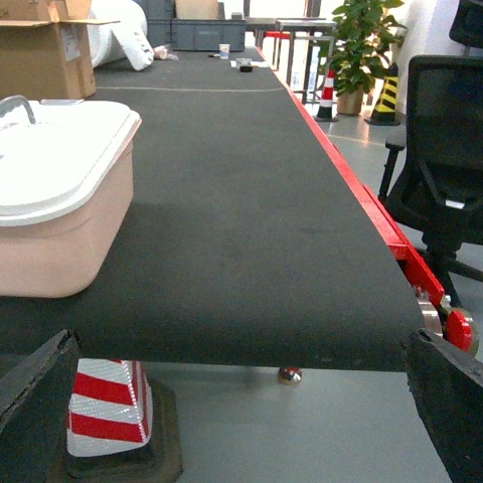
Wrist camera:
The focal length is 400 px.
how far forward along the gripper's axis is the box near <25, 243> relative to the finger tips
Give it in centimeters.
27.7

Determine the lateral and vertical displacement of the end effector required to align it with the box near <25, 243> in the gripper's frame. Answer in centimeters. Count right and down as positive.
(-19.3, 12.8)

